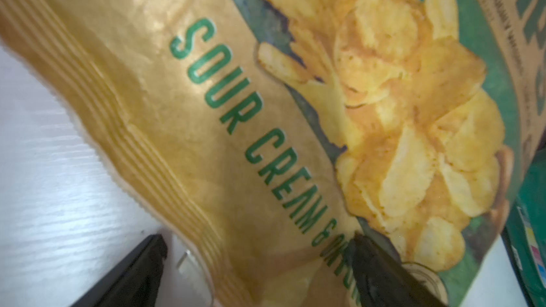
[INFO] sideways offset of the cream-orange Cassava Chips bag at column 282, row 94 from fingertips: 10 millimetres to the right
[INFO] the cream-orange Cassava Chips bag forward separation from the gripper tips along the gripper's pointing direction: 16 millimetres
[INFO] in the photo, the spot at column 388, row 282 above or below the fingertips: below
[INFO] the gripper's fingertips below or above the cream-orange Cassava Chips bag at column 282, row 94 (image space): below
